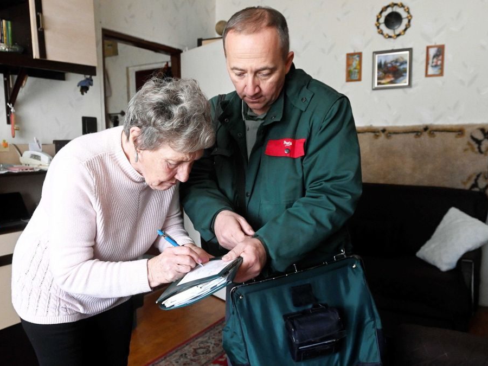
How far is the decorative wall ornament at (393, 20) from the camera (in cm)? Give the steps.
Edges: (375, 20), (411, 20)
Physical span parallel to the image plane ≈ 27.8 cm
Span in pixels = 411 − 375 = 36 px
Focal length ≈ 420 px
Depth = focal length × physical span ÷ span in pixels = 420 × 27.8 ÷ 36 = 324.3 cm
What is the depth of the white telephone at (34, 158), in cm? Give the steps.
Edges: (20, 156), (50, 162)
Physical span parallel to the image plane ≈ 17.8 cm
Span in pixels = √((50 − 20)² + (162 − 156)²) = 31 px
Depth = focal length × physical span ÷ span in pixels = 420 × 17.8 ÷ 31 = 241.2 cm
